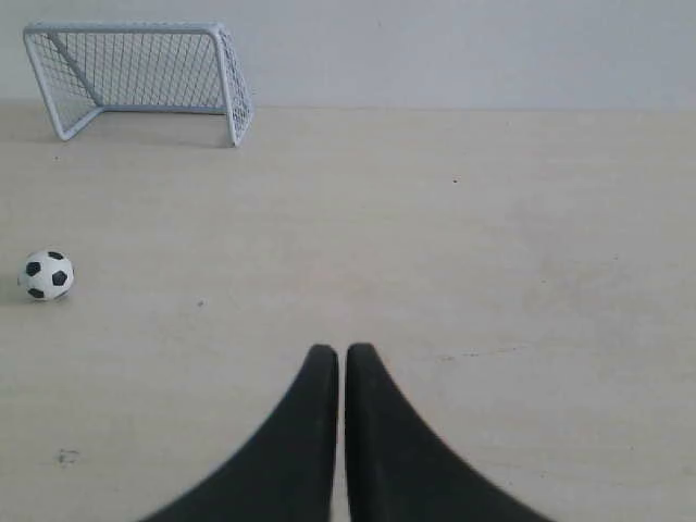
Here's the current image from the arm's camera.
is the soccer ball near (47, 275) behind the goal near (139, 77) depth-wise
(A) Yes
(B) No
(B) No
